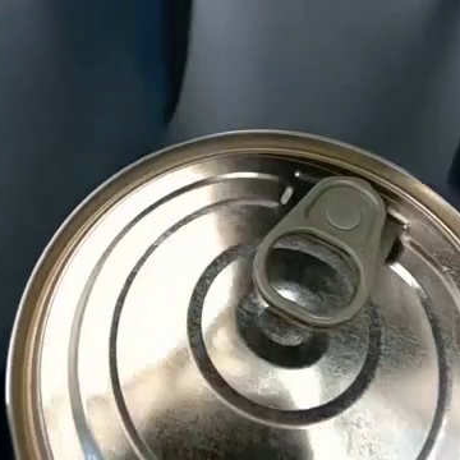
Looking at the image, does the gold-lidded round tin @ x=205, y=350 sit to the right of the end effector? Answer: No.
